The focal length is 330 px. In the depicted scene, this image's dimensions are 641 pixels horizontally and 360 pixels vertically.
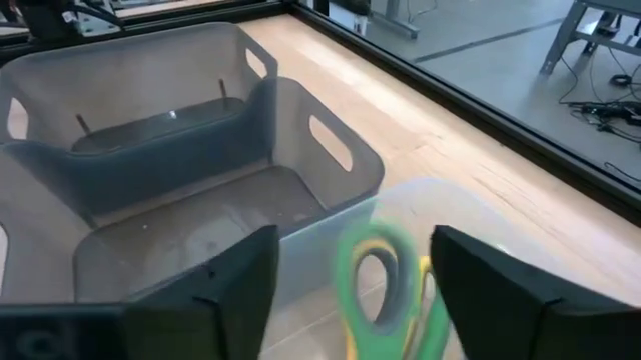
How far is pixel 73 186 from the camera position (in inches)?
8.82

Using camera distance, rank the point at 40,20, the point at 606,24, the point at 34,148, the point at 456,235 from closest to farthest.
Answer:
the point at 456,235 < the point at 34,148 < the point at 40,20 < the point at 606,24

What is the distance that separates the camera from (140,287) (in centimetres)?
21.8

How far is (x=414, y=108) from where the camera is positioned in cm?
38.8

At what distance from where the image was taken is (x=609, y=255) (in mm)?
249

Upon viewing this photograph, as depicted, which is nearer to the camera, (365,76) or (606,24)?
(365,76)

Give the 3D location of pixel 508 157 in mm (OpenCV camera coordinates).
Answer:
(186, -25, 326)

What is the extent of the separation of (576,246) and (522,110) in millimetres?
1851

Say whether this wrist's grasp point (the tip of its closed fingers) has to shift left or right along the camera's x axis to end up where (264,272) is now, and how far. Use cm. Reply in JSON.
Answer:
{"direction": "left", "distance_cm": 2.7}

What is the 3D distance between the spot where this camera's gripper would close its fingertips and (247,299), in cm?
4.6

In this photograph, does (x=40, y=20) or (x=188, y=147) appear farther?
(x=40, y=20)

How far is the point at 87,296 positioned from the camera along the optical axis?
212mm

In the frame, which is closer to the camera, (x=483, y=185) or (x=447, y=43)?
(x=483, y=185)

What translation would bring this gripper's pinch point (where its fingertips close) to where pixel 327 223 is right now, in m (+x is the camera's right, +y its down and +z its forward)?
(-0.010, 0.002, 0.054)

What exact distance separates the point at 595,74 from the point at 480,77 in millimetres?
772

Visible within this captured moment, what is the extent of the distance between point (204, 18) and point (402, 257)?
1.838 feet

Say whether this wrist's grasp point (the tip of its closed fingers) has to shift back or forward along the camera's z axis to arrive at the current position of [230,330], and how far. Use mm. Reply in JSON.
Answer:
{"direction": "back", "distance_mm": 44}

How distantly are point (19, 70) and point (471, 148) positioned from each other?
417 mm

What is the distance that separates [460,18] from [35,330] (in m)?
3.395

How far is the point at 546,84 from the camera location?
6.631 feet

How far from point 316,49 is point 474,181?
0.326m

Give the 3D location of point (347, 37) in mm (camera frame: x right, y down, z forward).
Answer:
(34, -232, 515)

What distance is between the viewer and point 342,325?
202 mm

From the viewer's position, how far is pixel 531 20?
9.376 feet

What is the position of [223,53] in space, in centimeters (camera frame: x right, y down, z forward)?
(-11.0, -13.9, 34.7)

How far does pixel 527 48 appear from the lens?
2420 mm

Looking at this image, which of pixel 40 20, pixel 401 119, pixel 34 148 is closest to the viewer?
pixel 34 148
